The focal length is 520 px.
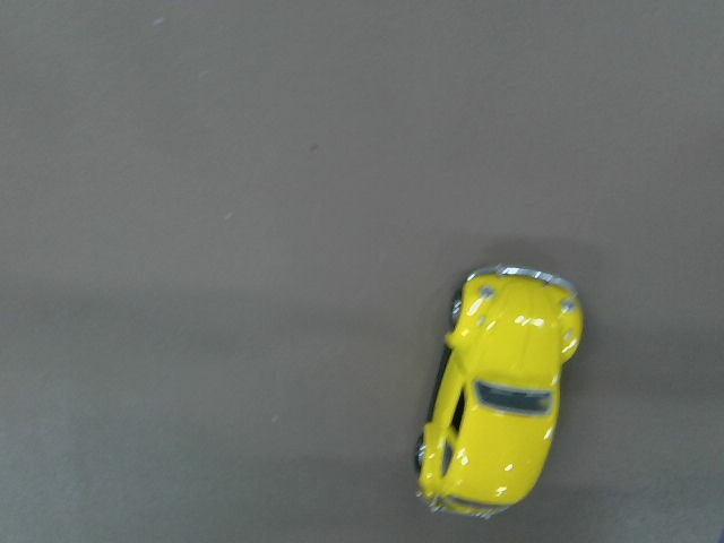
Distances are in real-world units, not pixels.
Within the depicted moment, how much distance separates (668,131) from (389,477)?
0.626 feet

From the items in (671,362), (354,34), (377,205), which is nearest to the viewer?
(354,34)

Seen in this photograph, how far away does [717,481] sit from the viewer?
0.25 m

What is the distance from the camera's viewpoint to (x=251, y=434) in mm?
244

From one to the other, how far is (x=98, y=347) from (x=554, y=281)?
0.20 meters

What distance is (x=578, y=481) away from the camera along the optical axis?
0.825 feet

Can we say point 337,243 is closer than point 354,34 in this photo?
No

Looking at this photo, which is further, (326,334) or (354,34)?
(326,334)

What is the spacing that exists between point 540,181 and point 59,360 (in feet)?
0.72

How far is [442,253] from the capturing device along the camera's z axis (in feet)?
0.70

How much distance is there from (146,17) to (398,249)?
0.13 meters

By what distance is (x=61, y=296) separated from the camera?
22.2 cm

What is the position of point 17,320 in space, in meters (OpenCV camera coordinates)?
(-0.149, 0.020, 0.226)

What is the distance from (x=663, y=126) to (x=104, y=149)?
21.3cm

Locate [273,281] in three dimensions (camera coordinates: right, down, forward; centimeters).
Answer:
(-3.7, 0.3, 21.9)

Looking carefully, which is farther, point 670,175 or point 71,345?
point 71,345

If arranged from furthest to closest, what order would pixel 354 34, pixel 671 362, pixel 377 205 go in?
pixel 671 362, pixel 377 205, pixel 354 34

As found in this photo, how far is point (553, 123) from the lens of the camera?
0.20 meters

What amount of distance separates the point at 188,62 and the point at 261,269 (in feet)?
0.27

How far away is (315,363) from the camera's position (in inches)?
9.12

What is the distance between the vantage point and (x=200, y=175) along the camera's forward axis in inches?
8.07

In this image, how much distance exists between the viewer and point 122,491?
0.26 meters

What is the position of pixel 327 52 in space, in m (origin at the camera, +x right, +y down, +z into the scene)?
(-0.013, -0.080, 0.190)
